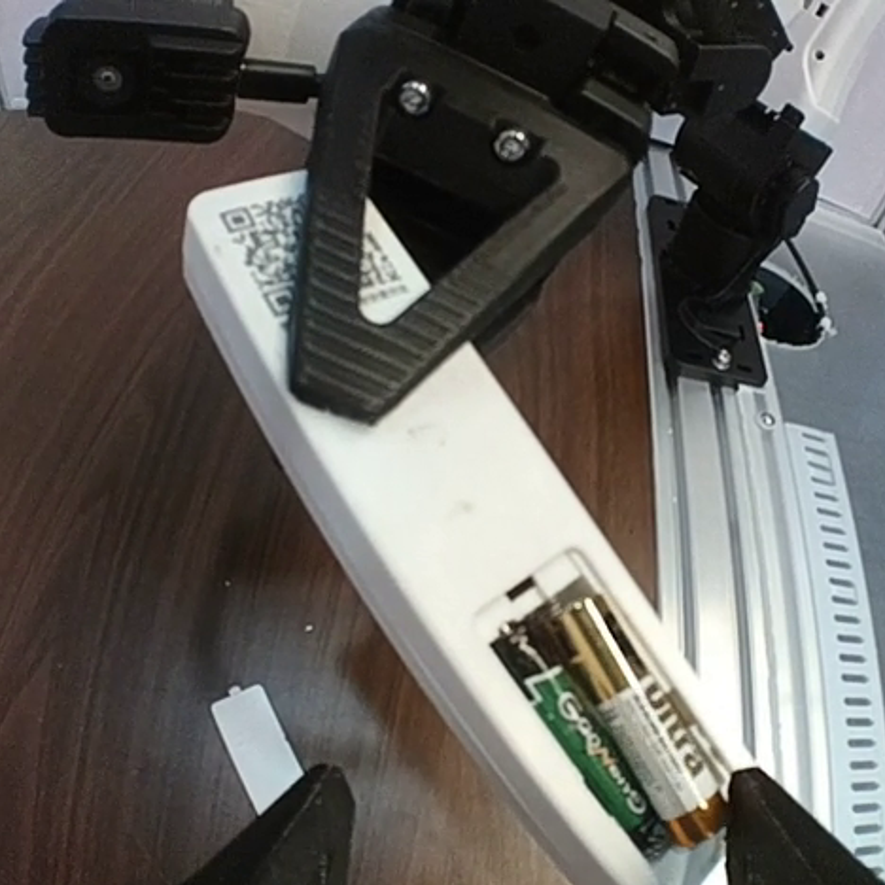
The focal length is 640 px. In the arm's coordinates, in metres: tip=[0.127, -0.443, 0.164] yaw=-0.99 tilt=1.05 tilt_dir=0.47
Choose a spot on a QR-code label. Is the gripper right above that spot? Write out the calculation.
QR-code label: pixel (269, 242)
Going straight down, the gripper lands at: (537, 803)
Offset right in the picture: about -0.054 m
Offset up in the picture: about 0.077 m
Picture right, in the arm's axes = (cos(yaw), sin(yaw)) = (cos(-0.99), sin(-0.99)) = (0.549, -0.836)
Picture up, in the arm's axes = (-sin(yaw), cos(yaw)) = (0.836, 0.549)
Move = offset right * picture right + offset up * picture up = -0.054 * (0.549, -0.836) + 0.077 * (0.836, 0.549) = (0.035, 0.087) m
Target = tip + move = (0.127, -0.443) + (0.035, 0.087) = (0.162, -0.356) m
Length of the move = sqrt(0.035^2 + 0.087^2) = 0.094 m
Lined up (within 0.02 m)? 0.094 >= 0.02, so no
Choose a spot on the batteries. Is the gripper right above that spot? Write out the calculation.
Batteries: pixel (619, 728)
Going straight down, the gripper lands at: (537, 803)
Offset right in the picture: about 0.011 m
Offset up in the picture: about 0.011 m
Picture right, in the arm's axes = (cos(yaw), sin(yaw)) = (cos(-0.99), sin(-0.99)) = (0.549, -0.836)
Picture up, in the arm's axes = (-sin(yaw), cos(yaw)) = (0.836, 0.549)
Move = offset right * picture right + offset up * picture up = 0.011 * (0.549, -0.836) + 0.011 * (0.836, 0.549) = (0.015, -0.003) m
Target = tip + move = (0.127, -0.443) + (0.015, -0.003) = (0.142, -0.446) m
Length of the move = sqrt(0.015^2 + (-0.003)^2) = 0.015 m
Lined up (within 0.02 m)? 0.015 < 0.02, so yes
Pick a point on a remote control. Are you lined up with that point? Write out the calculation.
Remote control: pixel (420, 473)
Going straight down, the gripper lands at: (537, 803)
Offset right in the picture: about -0.023 m
Offset up in the picture: about 0.045 m
Picture right, in the arm's axes = (cos(yaw), sin(yaw)) = (cos(-0.99), sin(-0.99)) = (0.549, -0.836)
Picture up, in the arm's axes = (-sin(yaw), cos(yaw)) = (0.836, 0.549)
Move = offset right * picture right + offset up * picture up = -0.023 * (0.549, -0.836) + 0.045 * (0.836, 0.549) = (0.025, 0.044) m
Target = tip + move = (0.127, -0.443) + (0.025, 0.044) = (0.152, -0.399) m
Length of the move = sqrt(0.025^2 + 0.044^2) = 0.051 m
Lined up (within 0.02 m)? 0.051 >= 0.02, so no
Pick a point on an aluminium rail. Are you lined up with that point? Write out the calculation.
Aluminium rail: pixel (742, 568)
Going straight down, the gripper lands at: (537, 803)
Offset right in the picture: about 0.138 m
Offset up in the picture: about 0.132 m
Picture right, in the arm's axes = (cos(yaw), sin(yaw)) = (cos(-0.99), sin(-0.99)) = (0.549, -0.836)
Picture up, in the arm's axes = (-sin(yaw), cos(yaw)) = (0.836, 0.549)
Move = offset right * picture right + offset up * picture up = 0.138 * (0.549, -0.836) + 0.132 * (0.836, 0.549) = (0.186, -0.043) m
Target = tip + move = (0.127, -0.443) + (0.186, -0.043) = (0.313, -0.486) m
Length of the move = sqrt(0.186^2 + (-0.043)^2) = 0.191 m
Lined up (within 0.02 m)? 0.191 >= 0.02, so no
